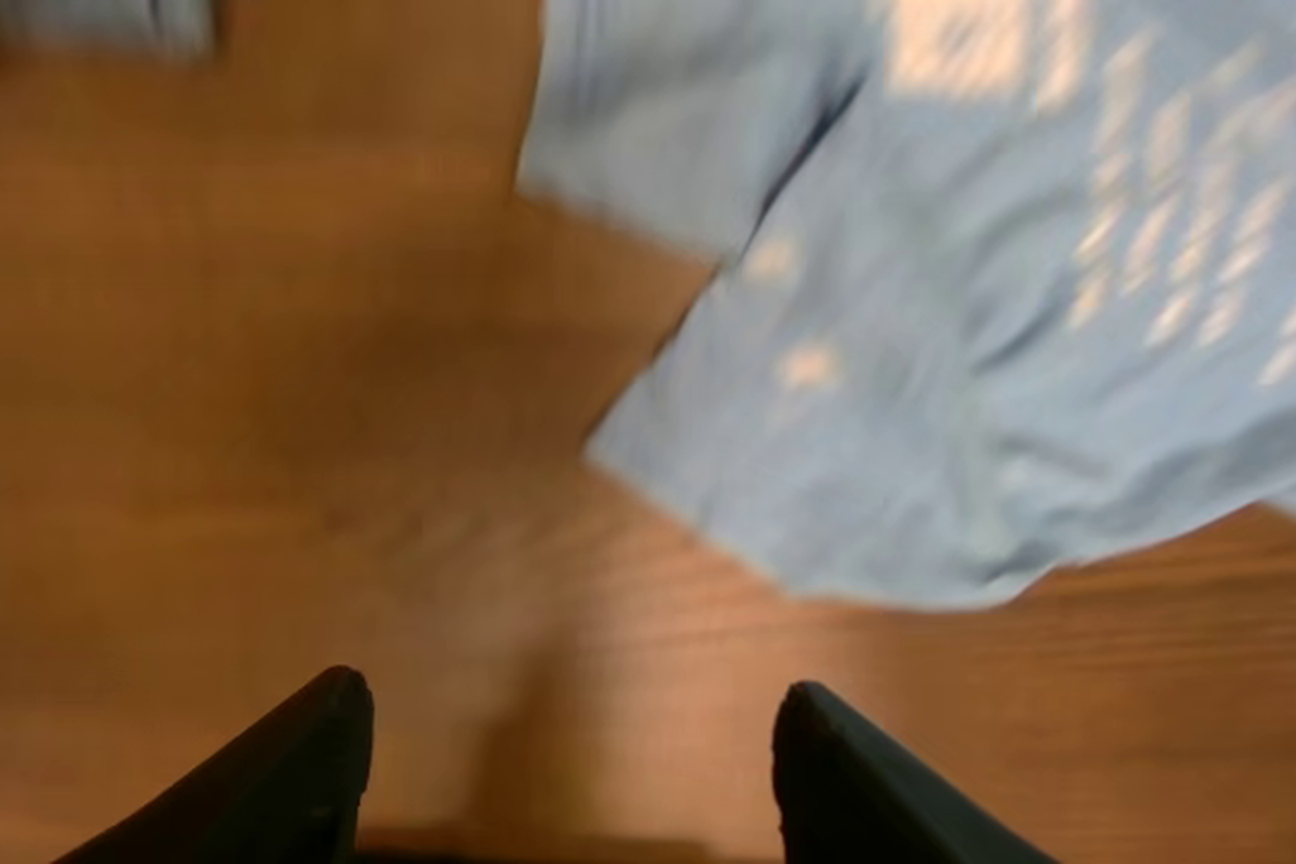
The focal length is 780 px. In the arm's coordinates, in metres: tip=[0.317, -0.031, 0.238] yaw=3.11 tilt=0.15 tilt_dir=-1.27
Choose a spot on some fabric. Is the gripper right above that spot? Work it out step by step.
Fabric: at (994, 373)
Spot straight below the gripper: (607, 335)
Offset right in the picture ≈ 0.162 m
Offset up in the picture ≈ -0.011 m
Picture right, in the arm's axes = (cos(yaw), sin(yaw)) = (cos(3.11), sin(3.11)) = (-1.000, 0.032)
Picture up, in the arm's axes = (-sin(yaw), cos(yaw)) = (-0.032, -1.000)
Move = offset right * picture right + offset up * picture up = 0.162 * (-1.000, 0.032) + (-0.011) * (-0.032, -1.000) = (-0.162, 0.016) m
New position = tip + move = (0.317, -0.031) + (-0.162, 0.016) = (0.155, -0.015) m
Length of the move = sqrt((-0.162)^2 + 0.016^2) = 0.163 m
Lined up (within 0.02 m)? 0.163 >= 0.02, so no
